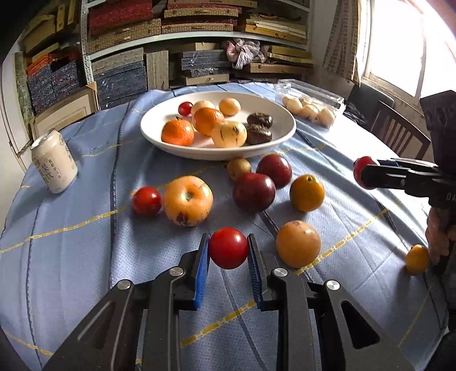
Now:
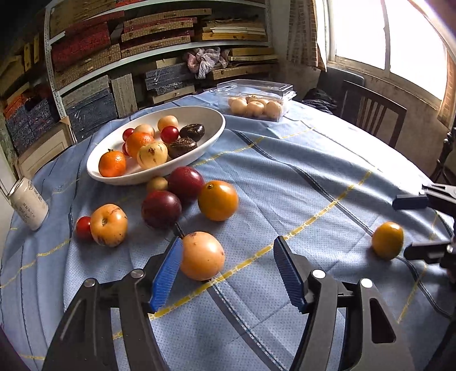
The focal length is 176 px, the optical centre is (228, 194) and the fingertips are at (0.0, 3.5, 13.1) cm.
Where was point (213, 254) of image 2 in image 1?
[317, 243]
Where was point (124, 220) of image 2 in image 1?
[211, 197]
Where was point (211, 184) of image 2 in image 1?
[310, 177]
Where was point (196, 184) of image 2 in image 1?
[288, 174]
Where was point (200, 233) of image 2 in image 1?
[302, 222]
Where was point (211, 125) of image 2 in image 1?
[279, 118]
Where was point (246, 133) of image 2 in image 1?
[307, 134]
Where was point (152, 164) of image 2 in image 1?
[232, 144]
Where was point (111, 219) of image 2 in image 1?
[198, 194]
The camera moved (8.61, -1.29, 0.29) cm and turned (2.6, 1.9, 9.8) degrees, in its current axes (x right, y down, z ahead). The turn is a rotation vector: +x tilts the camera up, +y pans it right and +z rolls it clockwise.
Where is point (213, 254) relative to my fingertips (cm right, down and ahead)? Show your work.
In image 1: (317, 243)
Lens distortion: too large to triangulate
Depth ≈ 12.5 cm
Right of the camera ≈ -1.2 cm
Down from the camera ≈ 4.5 cm
From the fingertips = (right, down, depth) - fingertips = (-1.2, 4.5, 12.5) - (0.0, 3.5, 13.1) = (-1.2, 1.0, -0.6) cm
Would the fingertips close on that exact spot? yes
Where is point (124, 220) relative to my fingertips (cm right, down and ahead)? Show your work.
In image 1: (211, 197)
Lens distortion: too large to triangulate
Depth ≈ 15.4 cm
Right of the camera ≈ -10.5 cm
Down from the camera ≈ 2.6 cm
From the fingertips = (right, down, depth) - fingertips = (-10.5, 2.6, 15.4) - (0.0, 3.5, 13.1) = (-10.5, -0.9, 2.3) cm
Would the fingertips close on that exact spot? no
